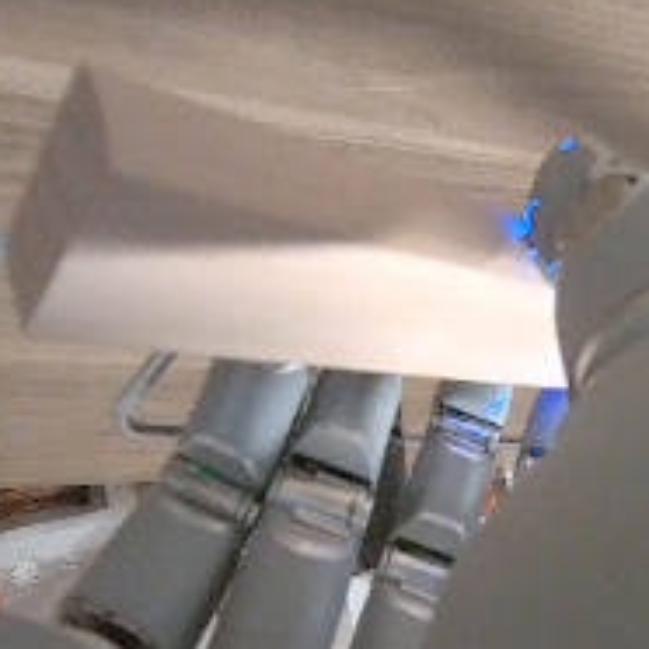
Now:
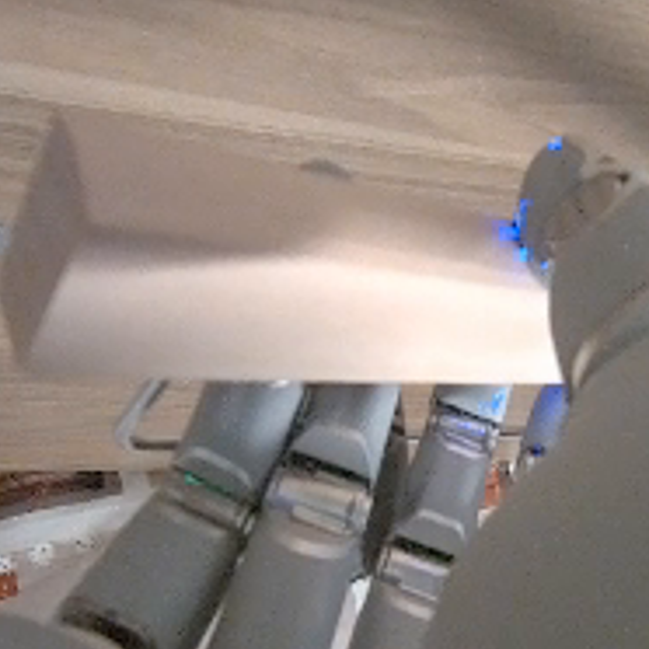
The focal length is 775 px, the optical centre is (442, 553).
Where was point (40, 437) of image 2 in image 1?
[23, 452]
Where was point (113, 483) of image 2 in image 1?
[99, 497]
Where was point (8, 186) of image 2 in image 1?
out of view
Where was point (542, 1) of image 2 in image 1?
out of view
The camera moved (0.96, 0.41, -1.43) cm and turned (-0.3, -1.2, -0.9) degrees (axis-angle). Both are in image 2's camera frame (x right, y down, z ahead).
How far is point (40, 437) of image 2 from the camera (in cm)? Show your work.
Same point in image 1: (23, 452)
Lens distortion: small, but non-square pixels can throw off triangulation
Estimated depth ≈ 47.4 cm
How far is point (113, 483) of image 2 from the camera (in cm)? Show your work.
Same point in image 1: (99, 497)
Lens distortion: small
With the camera's turn undone = (99, 497) rotated by (0.3, 1.2, 0.9) degrees = (119, 488)
Shift in x = 119 - 113 = 6 px, too small to triangulate
Estimated depth ≈ 54.5 cm
